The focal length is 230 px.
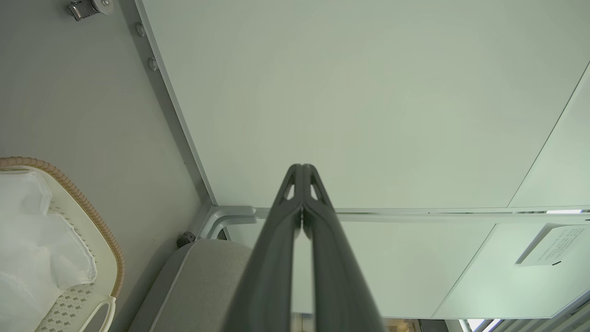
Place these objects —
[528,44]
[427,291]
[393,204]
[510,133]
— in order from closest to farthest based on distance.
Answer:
1. [528,44]
2. [510,133]
3. [393,204]
4. [427,291]

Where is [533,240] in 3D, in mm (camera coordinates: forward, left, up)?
(891, -1005, -352)

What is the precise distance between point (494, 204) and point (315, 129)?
2.408 ft

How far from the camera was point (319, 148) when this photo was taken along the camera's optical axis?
0.74 metres

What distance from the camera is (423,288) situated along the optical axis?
1.18 meters

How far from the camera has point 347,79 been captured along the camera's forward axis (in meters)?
0.60

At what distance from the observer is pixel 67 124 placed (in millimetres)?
437

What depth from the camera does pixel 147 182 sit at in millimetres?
662

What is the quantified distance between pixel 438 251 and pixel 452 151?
0.54 m

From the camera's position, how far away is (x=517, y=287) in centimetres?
110.8

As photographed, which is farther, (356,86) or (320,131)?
(320,131)

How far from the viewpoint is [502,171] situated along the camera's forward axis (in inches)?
28.17

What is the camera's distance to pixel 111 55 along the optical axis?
0.54 metres

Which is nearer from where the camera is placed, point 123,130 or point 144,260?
point 123,130

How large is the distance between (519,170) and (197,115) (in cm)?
105.7

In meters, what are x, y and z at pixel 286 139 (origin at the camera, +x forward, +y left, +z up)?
(0.728, 0.028, 0.058)

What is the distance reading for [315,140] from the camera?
2.366 ft

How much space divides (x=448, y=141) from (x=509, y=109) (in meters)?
0.17

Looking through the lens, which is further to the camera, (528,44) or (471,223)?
(471,223)

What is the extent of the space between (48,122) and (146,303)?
0.49 meters

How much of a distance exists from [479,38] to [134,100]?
892 millimetres

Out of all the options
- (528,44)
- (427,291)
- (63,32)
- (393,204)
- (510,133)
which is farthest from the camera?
(427,291)

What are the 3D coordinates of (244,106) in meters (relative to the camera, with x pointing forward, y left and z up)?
(0.671, 0.153, 0.153)
